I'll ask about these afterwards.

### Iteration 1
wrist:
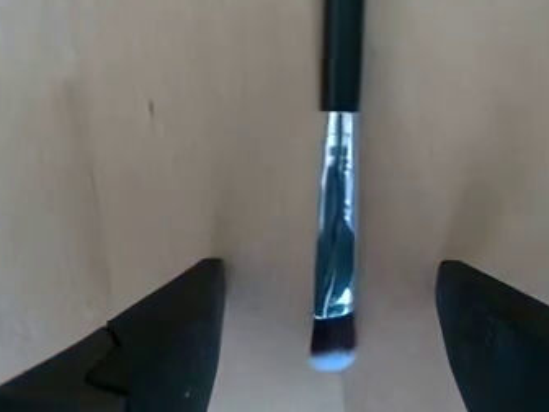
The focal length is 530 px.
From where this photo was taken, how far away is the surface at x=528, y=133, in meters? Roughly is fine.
0.10 metres.
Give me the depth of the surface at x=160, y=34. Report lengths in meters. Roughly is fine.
0.10 metres.

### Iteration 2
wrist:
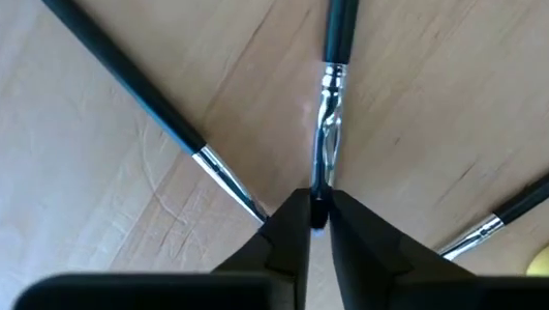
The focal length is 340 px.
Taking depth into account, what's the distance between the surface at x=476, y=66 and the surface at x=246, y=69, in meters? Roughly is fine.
0.07 metres.
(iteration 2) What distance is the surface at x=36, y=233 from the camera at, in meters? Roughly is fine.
0.11 metres.
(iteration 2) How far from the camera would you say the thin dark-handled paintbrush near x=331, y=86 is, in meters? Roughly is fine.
0.10 metres.
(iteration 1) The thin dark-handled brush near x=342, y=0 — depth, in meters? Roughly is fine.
0.10 metres.
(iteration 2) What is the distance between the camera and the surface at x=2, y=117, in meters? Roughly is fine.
0.09 metres.
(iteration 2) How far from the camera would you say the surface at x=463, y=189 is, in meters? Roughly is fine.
0.11 metres.
